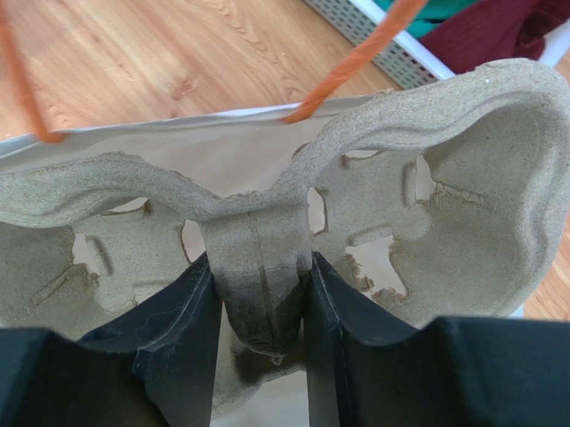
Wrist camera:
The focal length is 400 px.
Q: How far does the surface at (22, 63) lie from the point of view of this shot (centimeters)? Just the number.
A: 38.2
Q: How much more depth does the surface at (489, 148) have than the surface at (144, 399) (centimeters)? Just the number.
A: 8.2
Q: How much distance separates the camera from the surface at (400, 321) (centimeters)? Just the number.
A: 8.5
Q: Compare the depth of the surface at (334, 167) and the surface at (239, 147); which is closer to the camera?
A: surface at (334, 167)
